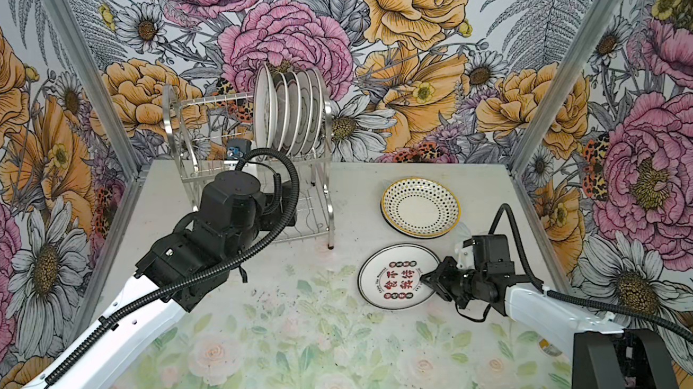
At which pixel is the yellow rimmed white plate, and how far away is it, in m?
(414, 207), 1.112 m
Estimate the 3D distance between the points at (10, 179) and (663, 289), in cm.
125.8
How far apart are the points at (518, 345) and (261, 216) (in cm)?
68.2
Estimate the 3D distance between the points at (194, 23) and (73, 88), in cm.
33.2
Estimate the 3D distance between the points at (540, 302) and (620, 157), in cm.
50.2
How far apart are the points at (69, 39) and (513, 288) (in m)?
1.054
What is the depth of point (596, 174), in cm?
93.8
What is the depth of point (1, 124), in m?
0.739
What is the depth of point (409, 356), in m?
0.879
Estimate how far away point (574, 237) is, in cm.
102.2
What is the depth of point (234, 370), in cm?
85.6
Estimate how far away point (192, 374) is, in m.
0.849
